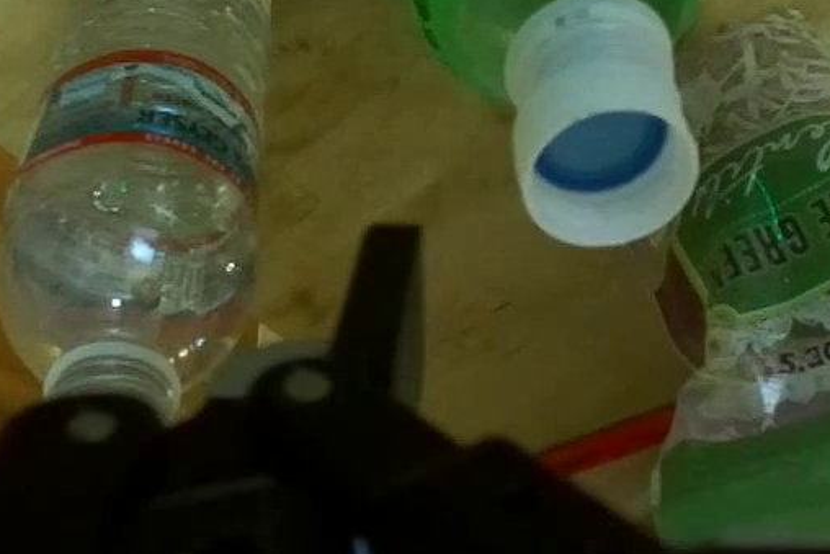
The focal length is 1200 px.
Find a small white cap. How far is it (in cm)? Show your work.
Location: (603, 138)
Edges: (513, 138), (678, 99)
Apparent size = √((678 − 513)² + (138 − 99)²) = 170 px
Physical size ≈ 3.0 cm
Depth = focal length × physical size / apparent size = 1200 × 3.0 / 170 = 21.2 cm
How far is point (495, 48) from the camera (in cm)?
23.6
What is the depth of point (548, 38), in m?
0.217
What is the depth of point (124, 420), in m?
0.108
